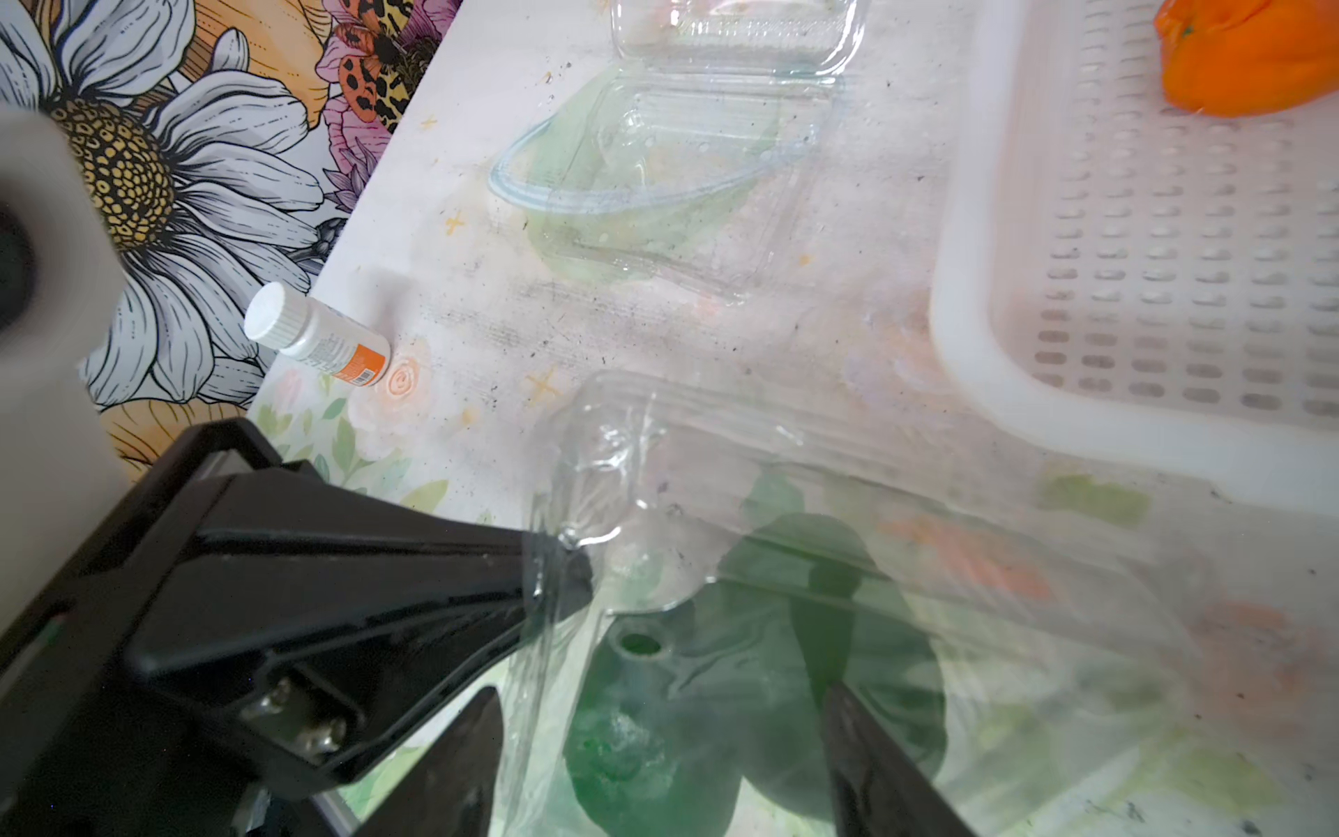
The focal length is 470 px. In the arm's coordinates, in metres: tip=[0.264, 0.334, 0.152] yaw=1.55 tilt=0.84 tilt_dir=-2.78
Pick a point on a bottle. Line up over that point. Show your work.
Bottle: at (290, 323)
Going straight down, the gripper lands at: (776, 638)
Error right in the image: about -0.289 m
Error up in the image: about 0.175 m
Image right, in the arm's axes = (cos(yaw), sin(yaw)) = (cos(1.55), sin(1.55)) = (0.021, 1.000)
Image up, in the arm's axes = (-sin(yaw), cos(yaw)) = (-1.000, 0.021)
Move = error right * image right + error up * image up = -0.289 * (0.021, 1.000) + 0.175 * (-1.000, 0.021) = (-0.181, -0.285) m
New position = tip + move = (0.264, 0.334) + (-0.181, -0.285) = (0.083, 0.049) m
Length of the move = sqrt((-0.181)^2 + (-0.285)^2) = 0.338 m
Lined up before moving (within 0.02 m)? 0.338 >= 0.02, so no
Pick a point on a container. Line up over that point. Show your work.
Container: at (1137, 303)
Going straight down, the gripper lands at: (776, 638)
Error right in the image: about 0.158 m
Error up in the image: about 0.128 m
Image right, in the arm's axes = (cos(yaw), sin(yaw)) = (cos(1.55), sin(1.55)) = (0.021, 1.000)
Image up, in the arm's axes = (-sin(yaw), cos(yaw)) = (-1.000, 0.021)
Move = error right * image right + error up * image up = 0.158 * (0.021, 1.000) + 0.128 * (-1.000, 0.021) = (-0.125, 0.161) m
New position = tip + move = (0.264, 0.334) + (-0.125, 0.161) = (0.139, 0.495) m
Length of the move = sqrt((-0.125)^2 + 0.161^2) = 0.204 m
Lined up before moving (within 0.02 m)? 0.204 >= 0.02, so no
